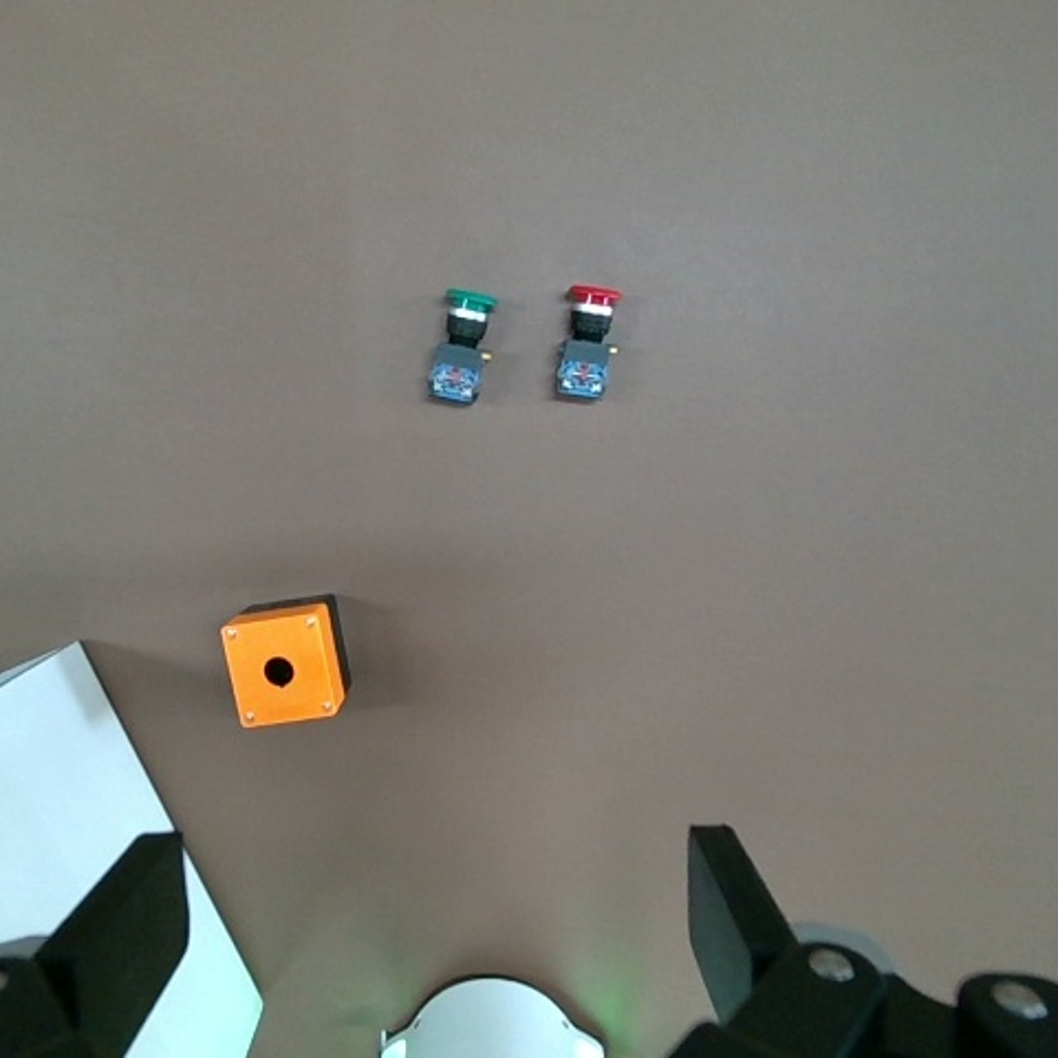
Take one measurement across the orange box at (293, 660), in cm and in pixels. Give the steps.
Physical size ~ 8.4 cm
Edges: (231, 672), (345, 651)
Apparent size = sqrt((345 - 231)**2 + (672 - 651)**2) = 116 px
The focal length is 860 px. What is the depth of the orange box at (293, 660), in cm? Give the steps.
Depth = focal length * physical size / apparent size = 860 * 8.4 / 116 = 62.3 cm
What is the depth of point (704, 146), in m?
0.606
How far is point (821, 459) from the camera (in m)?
0.641
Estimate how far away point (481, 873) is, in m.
0.706
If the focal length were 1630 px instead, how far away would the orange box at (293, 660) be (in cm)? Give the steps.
Depth = focal length * physical size / apparent size = 1630 * 8.4 / 116 = 118.0 cm
